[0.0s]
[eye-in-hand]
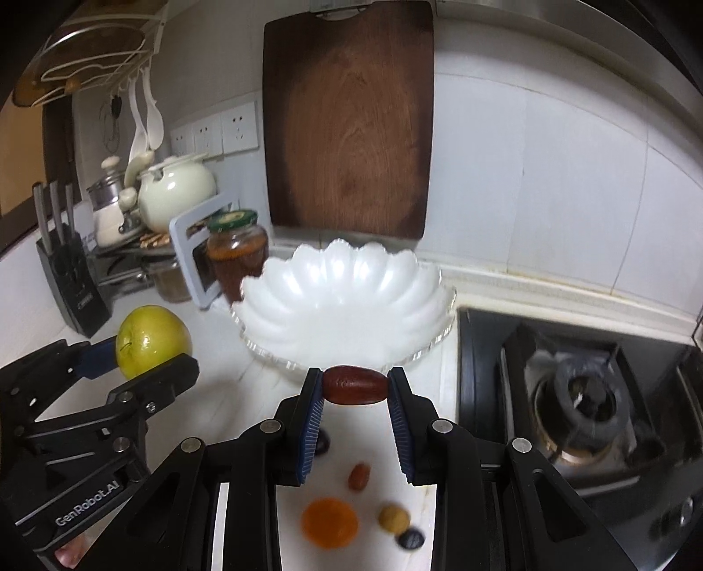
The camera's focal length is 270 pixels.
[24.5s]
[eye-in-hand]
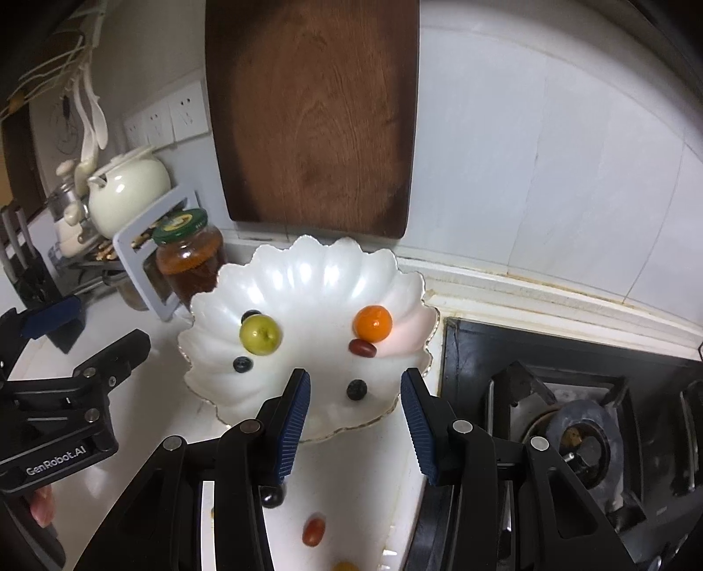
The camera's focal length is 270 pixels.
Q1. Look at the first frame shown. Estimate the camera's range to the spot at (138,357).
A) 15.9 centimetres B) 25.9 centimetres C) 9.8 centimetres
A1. C) 9.8 centimetres

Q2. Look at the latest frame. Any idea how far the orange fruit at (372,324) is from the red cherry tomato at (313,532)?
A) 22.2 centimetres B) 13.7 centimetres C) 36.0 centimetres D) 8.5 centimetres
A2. A) 22.2 centimetres

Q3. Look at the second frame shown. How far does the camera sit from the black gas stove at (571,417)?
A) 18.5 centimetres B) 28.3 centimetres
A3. A) 18.5 centimetres

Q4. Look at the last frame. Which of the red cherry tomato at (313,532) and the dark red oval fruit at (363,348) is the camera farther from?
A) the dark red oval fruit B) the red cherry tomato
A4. A) the dark red oval fruit

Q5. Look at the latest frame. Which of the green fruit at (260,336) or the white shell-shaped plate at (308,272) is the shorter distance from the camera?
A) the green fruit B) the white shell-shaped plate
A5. A) the green fruit

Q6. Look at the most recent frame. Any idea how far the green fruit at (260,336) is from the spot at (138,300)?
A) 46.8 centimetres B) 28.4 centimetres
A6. B) 28.4 centimetres

